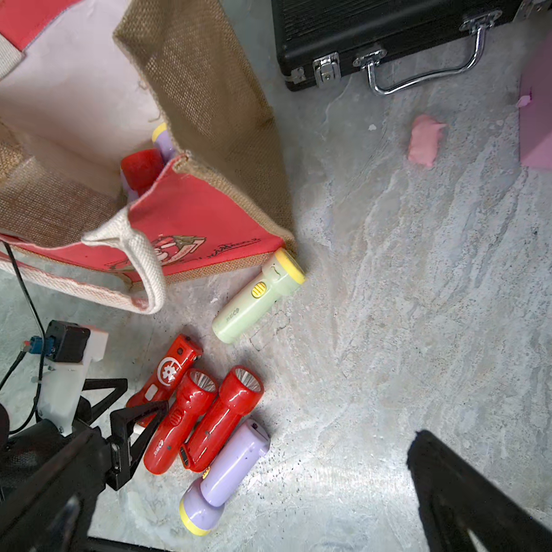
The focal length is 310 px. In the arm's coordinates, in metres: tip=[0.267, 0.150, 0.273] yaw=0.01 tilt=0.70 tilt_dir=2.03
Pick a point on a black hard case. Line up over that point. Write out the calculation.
Black hard case: pixel (319, 27)
Spot straight below the gripper: (332, 361)
Offset right in the image ≈ 0.002 m
Offset up in the image ≈ 0.331 m
Image right, in the arm's axes = (cos(yaw), sin(yaw)) = (cos(0.01), sin(0.01)) = (1.000, 0.010)
Image up, in the arm's axes = (-sin(yaw), cos(yaw)) = (-0.010, 1.000)
Move = offset right × image right + offset up × image up = 0.002 × (1.000, 0.010) + 0.331 × (-0.010, 1.000) = (-0.001, 0.331) m
New position = tip + move = (0.267, 0.150) + (-0.001, 0.331) = (0.266, 0.481) m
Length of the move = √((-0.001)² + 0.331²) = 0.331 m
Lined up before moving (within 0.02 m)? 0.331 ≥ 0.02, so no
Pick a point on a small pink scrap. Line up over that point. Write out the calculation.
Small pink scrap: pixel (426, 136)
Spot straight below the gripper: (332, 361)
Offset right in the image ≈ 0.102 m
Offset up in the image ≈ 0.215 m
Image right, in the arm's axes = (cos(yaw), sin(yaw)) = (cos(0.01), sin(0.01)) = (1.000, 0.010)
Image up, in the arm's axes = (-sin(yaw), cos(yaw)) = (-0.010, 1.000)
Move = offset right × image right + offset up × image up = 0.102 × (1.000, 0.010) + 0.215 × (-0.010, 1.000) = (0.100, 0.216) m
New position = tip + move = (0.267, 0.150) + (0.100, 0.216) = (0.367, 0.366) m
Length of the move = √(0.100² + 0.216²) = 0.238 m
Lined up before moving (within 0.02 m)? 0.238 ≥ 0.02, so no
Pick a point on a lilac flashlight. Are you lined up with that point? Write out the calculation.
Lilac flashlight: pixel (211, 489)
Spot straight below the gripper: (332, 361)
Offset right in the image ≈ -0.128 m
Offset up in the image ≈ -0.131 m
Image right, in the arm's axes = (cos(yaw), sin(yaw)) = (cos(0.01), sin(0.01)) = (1.000, 0.010)
Image up, in the arm's axes = (-sin(yaw), cos(yaw)) = (-0.010, 1.000)
Move = offset right × image right + offset up × image up = -0.128 × (1.000, 0.010) + (-0.131) × (-0.010, 1.000) = (-0.127, -0.132) m
New position = tip + move = (0.267, 0.150) + (-0.127, -0.132) = (0.140, 0.018) m
Length of the move = √((-0.127)² + (-0.132)²) = 0.183 m
Lined up (within 0.02 m)? 0.183 ≥ 0.02, so no
